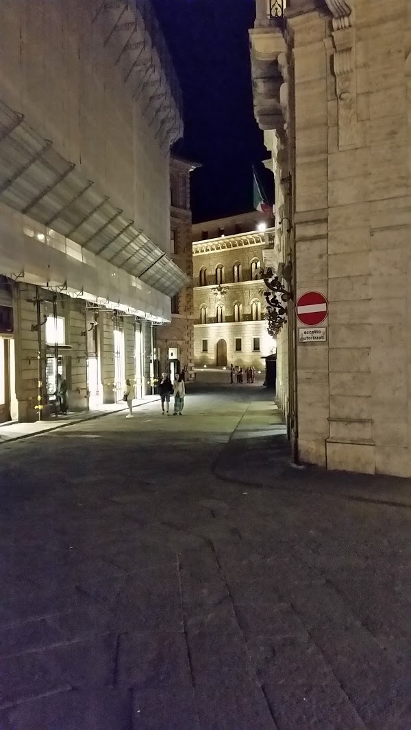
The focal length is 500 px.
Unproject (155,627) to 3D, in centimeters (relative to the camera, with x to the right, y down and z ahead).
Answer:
(-38, 197, 376)

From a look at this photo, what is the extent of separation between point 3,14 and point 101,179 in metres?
7.53

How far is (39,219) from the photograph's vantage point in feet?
56.3

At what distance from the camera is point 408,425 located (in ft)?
26.7

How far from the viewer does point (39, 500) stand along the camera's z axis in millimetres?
7441

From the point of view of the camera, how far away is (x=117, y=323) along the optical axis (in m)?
26.8

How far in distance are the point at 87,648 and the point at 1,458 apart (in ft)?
27.7

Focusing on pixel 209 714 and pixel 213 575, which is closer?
pixel 209 714

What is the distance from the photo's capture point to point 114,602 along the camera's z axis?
417 cm

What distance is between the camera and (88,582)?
4.57 meters

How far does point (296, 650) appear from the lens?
343 centimetres

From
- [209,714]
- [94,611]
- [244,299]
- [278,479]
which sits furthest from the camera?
[244,299]

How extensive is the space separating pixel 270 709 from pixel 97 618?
1595mm

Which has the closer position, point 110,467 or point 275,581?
point 275,581

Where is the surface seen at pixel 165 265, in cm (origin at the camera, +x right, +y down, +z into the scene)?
(-248, -620, 3111)

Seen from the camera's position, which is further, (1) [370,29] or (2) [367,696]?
(1) [370,29]

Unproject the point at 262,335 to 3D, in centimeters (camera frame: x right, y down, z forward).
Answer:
(731, -376, 6412)

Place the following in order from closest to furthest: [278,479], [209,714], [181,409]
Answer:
1. [209,714]
2. [278,479]
3. [181,409]

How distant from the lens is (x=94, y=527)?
20.1 feet

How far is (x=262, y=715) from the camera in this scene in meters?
2.82

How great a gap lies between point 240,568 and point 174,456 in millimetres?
5905

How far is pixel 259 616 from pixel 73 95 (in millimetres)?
19715

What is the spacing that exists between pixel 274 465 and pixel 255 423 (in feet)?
22.0
